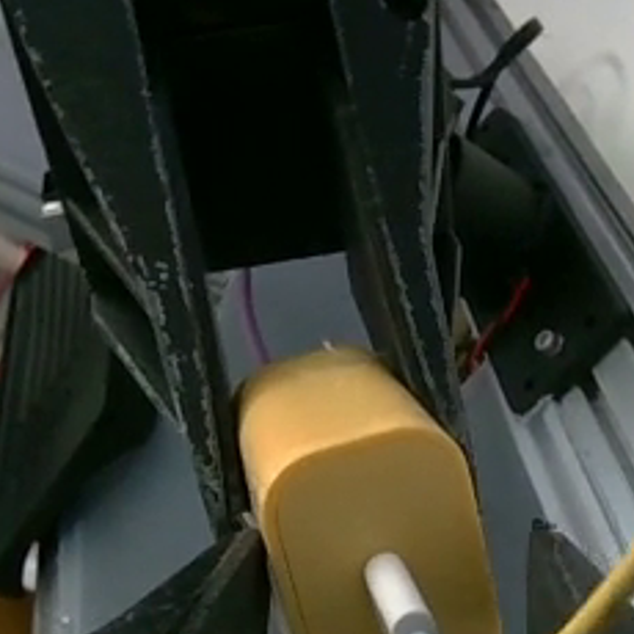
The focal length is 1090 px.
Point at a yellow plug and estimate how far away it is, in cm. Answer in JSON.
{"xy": [359, 478], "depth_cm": 13.6}
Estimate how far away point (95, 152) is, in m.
0.16
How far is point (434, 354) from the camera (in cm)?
16.2
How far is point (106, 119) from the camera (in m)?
0.16
